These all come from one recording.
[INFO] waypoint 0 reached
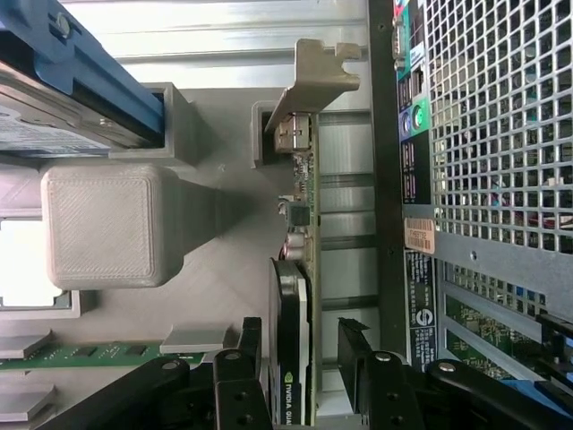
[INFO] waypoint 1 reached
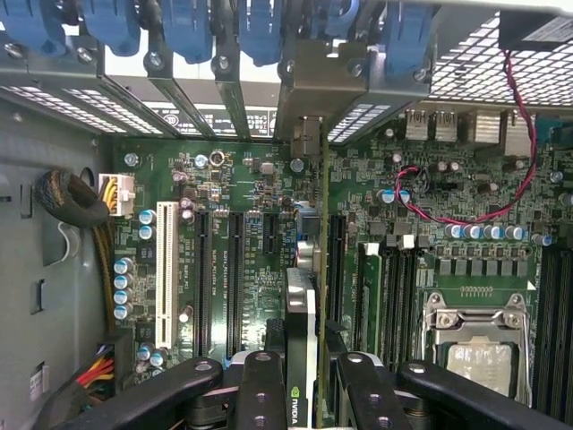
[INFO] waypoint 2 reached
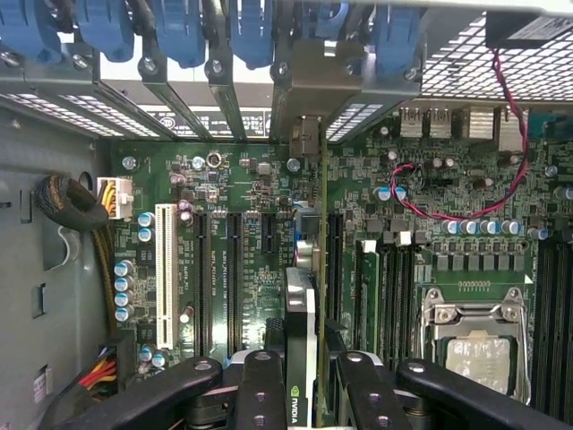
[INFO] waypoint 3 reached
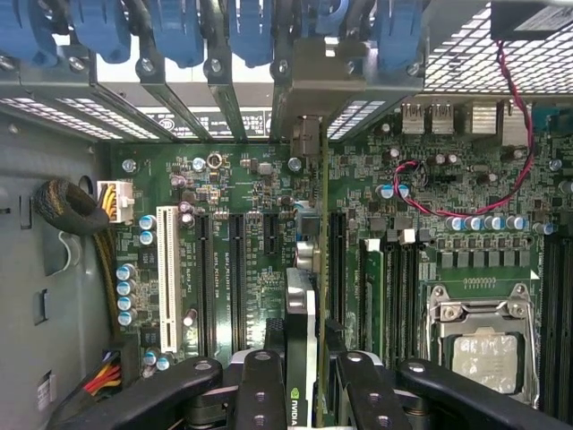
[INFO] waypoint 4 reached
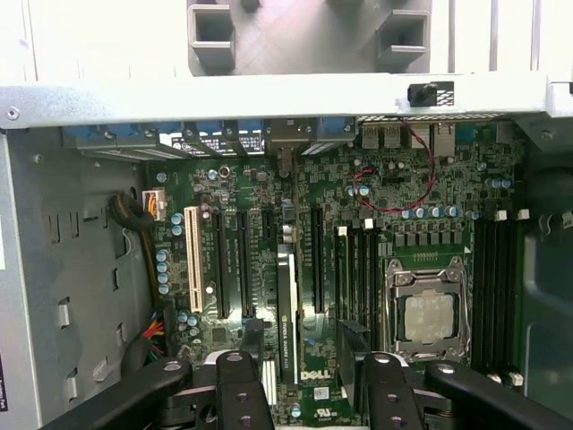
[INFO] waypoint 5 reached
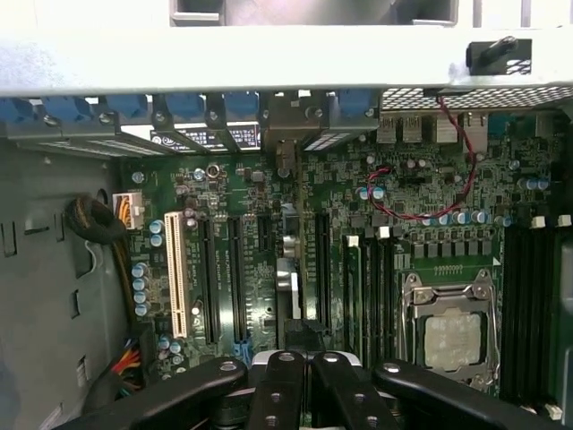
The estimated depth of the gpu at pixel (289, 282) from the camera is 7.3 inches.
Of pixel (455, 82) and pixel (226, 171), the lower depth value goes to pixel (455, 82).
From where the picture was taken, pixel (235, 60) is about 3.7 inches away.
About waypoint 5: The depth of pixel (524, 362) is 10.7 inches.
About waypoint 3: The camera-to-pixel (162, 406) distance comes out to 3.2 inches.
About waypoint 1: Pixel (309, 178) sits 8.6 inches from the camera.
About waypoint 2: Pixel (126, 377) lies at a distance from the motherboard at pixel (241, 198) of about 4.9 inches.
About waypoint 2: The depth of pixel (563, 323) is 9.2 inches.
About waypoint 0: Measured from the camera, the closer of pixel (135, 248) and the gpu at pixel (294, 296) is pixel (135, 248).
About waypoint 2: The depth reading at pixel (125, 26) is 3.8 inches.
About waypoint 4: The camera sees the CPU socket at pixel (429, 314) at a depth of 12.0 inches.
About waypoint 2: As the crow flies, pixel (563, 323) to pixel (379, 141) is 6.9 inches.
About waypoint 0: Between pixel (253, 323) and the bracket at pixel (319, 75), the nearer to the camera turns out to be the bracket at pixel (319, 75).
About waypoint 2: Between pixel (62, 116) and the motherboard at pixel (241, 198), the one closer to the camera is pixel (62, 116).
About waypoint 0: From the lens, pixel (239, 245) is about 8.8 inches away.
